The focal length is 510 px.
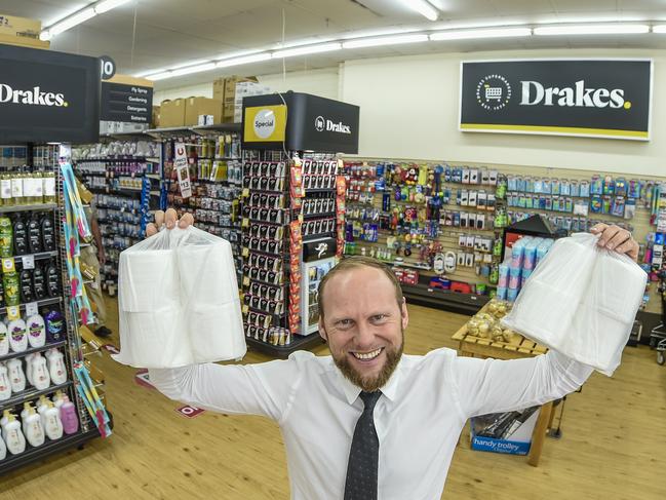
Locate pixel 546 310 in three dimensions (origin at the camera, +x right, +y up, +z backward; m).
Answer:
(0.62, -0.18, -1.48)

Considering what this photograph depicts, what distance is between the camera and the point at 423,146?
8.83m

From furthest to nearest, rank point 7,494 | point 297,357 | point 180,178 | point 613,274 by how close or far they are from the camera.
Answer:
point 180,178 → point 7,494 → point 297,357 → point 613,274

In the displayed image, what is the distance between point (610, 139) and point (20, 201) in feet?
24.3

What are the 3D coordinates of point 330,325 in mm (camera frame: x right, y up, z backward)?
(-6, -224, -1491)

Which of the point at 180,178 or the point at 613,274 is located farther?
the point at 180,178

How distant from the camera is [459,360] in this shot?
1.67 m

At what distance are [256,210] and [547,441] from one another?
12.2 ft

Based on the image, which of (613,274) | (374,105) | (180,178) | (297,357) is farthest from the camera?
(374,105)

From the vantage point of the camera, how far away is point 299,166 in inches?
217

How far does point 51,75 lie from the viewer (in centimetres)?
332

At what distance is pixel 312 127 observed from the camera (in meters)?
5.54

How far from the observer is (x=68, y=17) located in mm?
7836

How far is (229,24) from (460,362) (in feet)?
24.5

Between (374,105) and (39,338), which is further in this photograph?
(374,105)

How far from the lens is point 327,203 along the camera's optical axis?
6148 mm

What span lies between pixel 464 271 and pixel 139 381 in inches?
217

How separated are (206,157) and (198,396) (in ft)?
18.9

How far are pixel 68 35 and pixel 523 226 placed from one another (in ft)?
28.1

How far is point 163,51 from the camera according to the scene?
9977 millimetres

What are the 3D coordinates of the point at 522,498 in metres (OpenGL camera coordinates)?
(1.32, -1.72, -3.52)

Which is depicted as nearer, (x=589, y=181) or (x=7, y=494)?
(x=7, y=494)

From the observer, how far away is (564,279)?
1.49m
